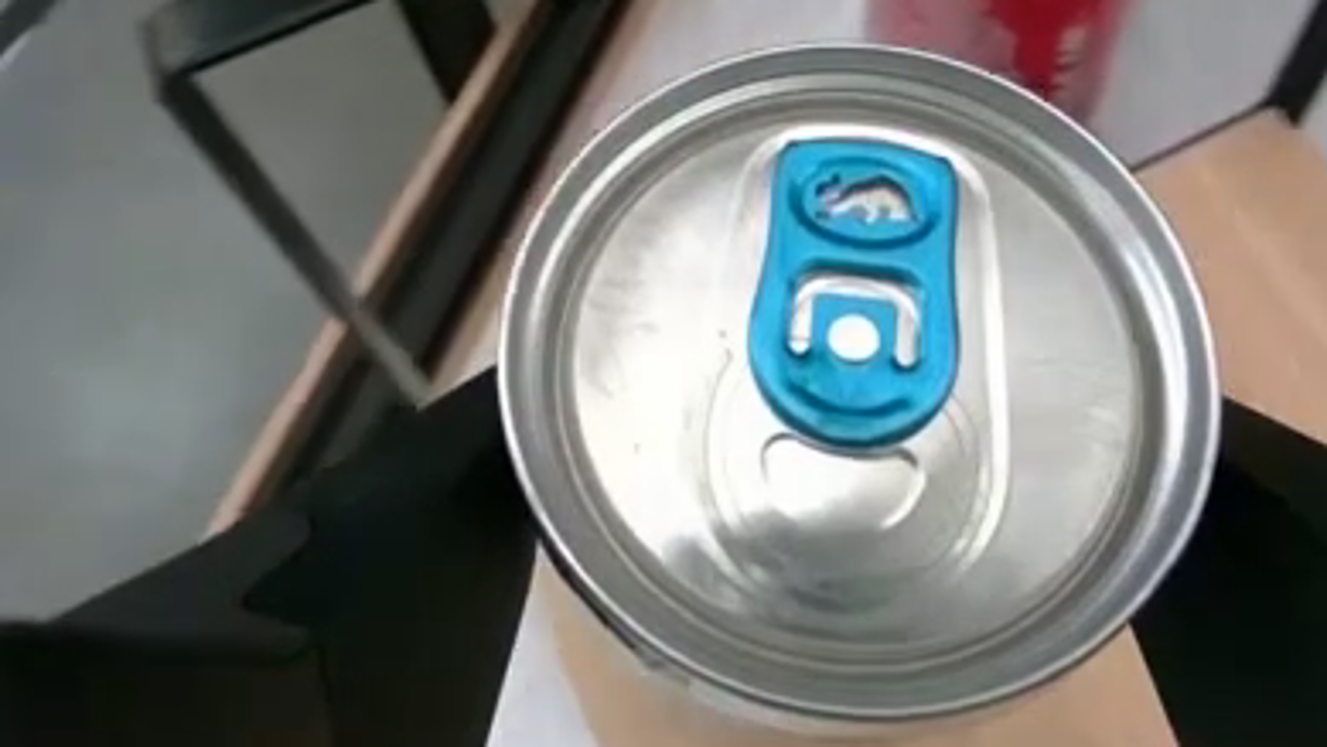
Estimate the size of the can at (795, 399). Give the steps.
Real size ≈ 5.3 cm
Opposite edges: (518, 472), (1198, 295)
Size in the image = √((1198 - 518)² + (472 - 295)²) = 703 px
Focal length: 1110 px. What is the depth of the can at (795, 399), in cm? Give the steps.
Depth = focal length · real size / size in the image = 1110 · 5.3 / 703 = 8.4 cm
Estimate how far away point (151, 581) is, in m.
0.063
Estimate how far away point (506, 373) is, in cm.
8.4
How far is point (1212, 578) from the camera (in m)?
0.081
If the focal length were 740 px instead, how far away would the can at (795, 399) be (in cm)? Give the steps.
Depth = focal length · real size / size in the image = 740 · 5.3 / 703 = 5.6 cm
